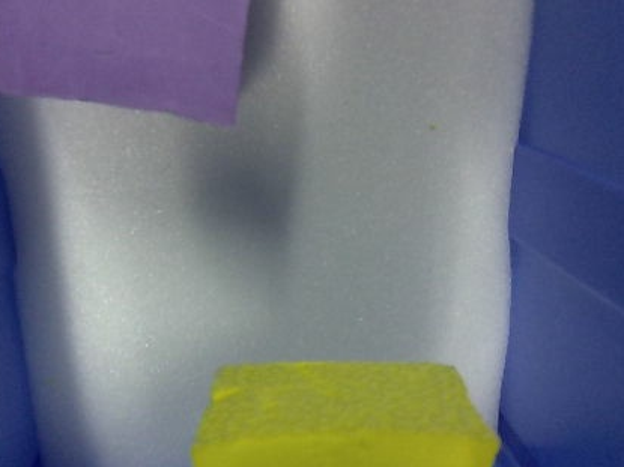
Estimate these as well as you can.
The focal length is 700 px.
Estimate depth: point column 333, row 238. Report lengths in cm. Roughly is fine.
approx. 24 cm

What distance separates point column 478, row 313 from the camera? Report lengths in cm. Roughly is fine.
approx. 25 cm

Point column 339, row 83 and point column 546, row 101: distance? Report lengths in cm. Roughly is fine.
approx. 6 cm

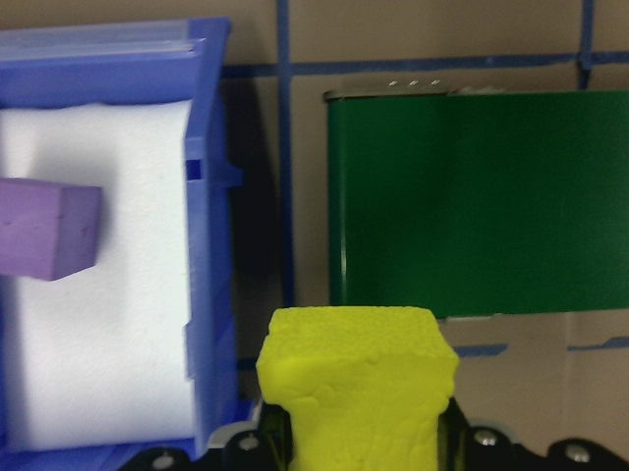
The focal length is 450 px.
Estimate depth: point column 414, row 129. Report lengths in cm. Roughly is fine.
approx. 30 cm

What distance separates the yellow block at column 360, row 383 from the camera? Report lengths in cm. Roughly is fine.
approx. 13 cm

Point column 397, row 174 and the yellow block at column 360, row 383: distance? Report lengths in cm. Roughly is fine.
approx. 20 cm

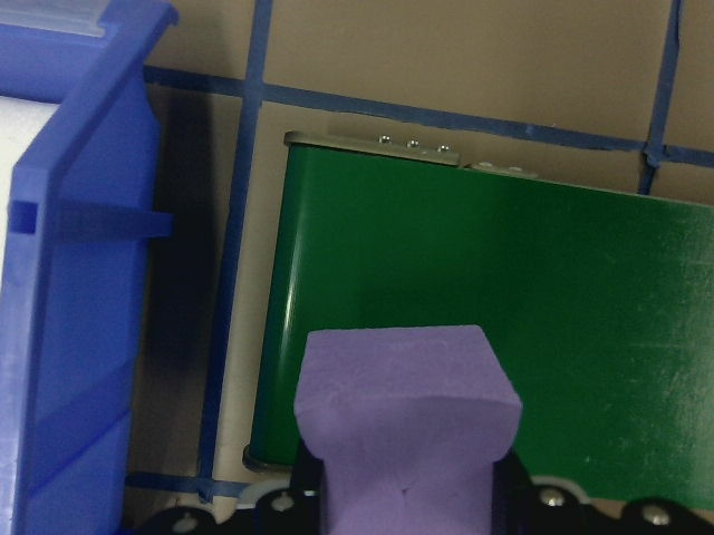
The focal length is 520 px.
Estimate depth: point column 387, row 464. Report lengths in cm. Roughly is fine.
approx. 14 cm

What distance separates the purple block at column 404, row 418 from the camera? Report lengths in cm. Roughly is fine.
approx. 14 cm

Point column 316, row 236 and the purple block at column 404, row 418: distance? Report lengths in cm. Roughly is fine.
approx. 12 cm

